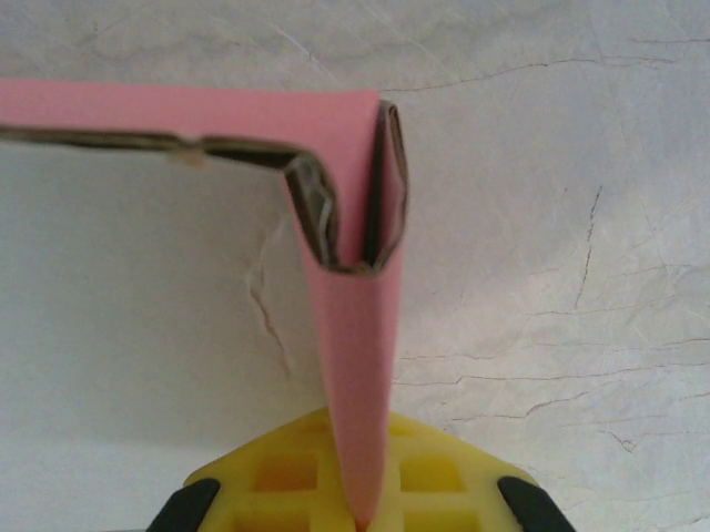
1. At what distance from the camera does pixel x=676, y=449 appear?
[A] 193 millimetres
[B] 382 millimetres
A
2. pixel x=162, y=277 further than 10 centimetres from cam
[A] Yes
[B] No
A
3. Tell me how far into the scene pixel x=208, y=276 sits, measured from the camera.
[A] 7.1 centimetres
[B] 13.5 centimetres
B
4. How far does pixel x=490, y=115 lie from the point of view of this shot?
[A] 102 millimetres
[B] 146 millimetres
B
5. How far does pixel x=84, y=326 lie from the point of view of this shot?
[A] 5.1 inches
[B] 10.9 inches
A
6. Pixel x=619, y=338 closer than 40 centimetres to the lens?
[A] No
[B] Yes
B
